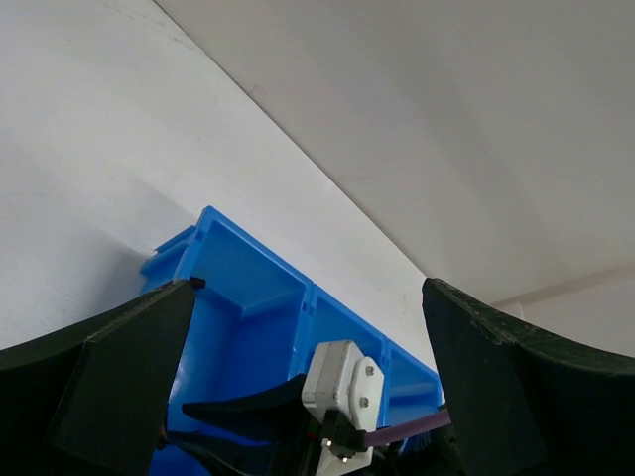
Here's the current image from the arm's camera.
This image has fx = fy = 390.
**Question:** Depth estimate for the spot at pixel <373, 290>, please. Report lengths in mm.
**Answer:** 752 mm

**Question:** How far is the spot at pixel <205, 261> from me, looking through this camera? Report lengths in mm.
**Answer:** 426 mm

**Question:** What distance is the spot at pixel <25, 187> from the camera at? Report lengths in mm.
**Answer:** 356 mm

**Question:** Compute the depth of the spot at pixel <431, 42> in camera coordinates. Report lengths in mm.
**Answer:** 556 mm

